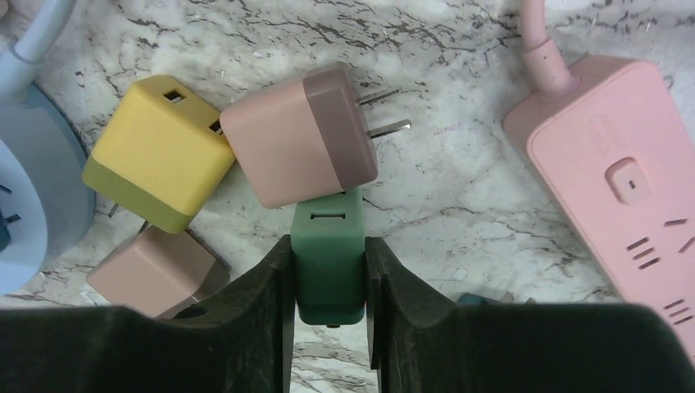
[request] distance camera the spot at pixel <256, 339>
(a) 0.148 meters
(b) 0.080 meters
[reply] (b) 0.080 meters
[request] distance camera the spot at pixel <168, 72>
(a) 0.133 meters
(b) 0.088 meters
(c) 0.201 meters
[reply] (a) 0.133 meters
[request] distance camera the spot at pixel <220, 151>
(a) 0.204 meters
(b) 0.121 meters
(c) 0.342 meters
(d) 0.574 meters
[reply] (b) 0.121 meters
